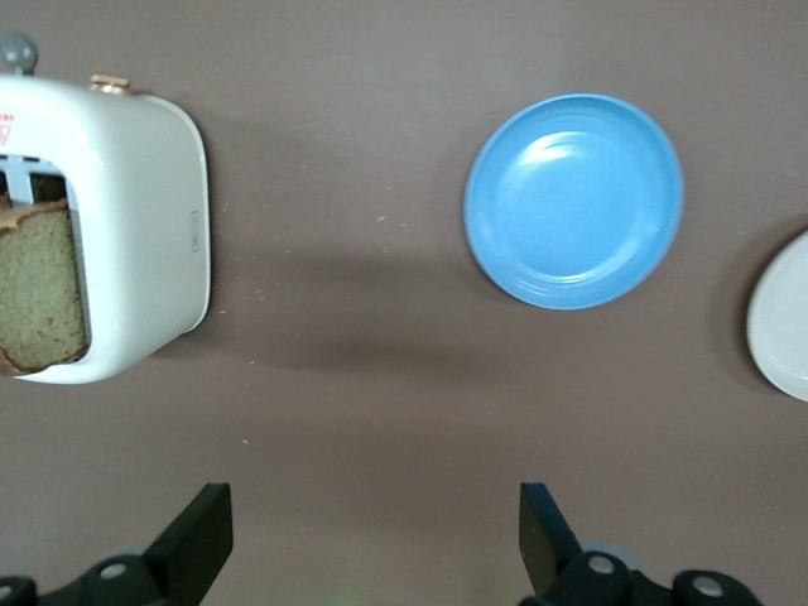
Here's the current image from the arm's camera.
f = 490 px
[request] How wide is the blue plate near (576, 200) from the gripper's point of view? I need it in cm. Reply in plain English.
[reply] Width-wise, the blue plate near (576, 200) comes in at 20 centimetres.
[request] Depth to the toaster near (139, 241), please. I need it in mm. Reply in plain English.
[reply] The toaster near (139, 241) sits 369 millimetres from the camera.
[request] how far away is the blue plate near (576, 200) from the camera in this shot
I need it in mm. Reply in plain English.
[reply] The blue plate near (576, 200) sits 467 millimetres from the camera.
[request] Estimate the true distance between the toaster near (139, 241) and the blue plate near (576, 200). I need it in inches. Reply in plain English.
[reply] Between the toaster near (139, 241) and the blue plate near (576, 200), the distance is 15 inches.
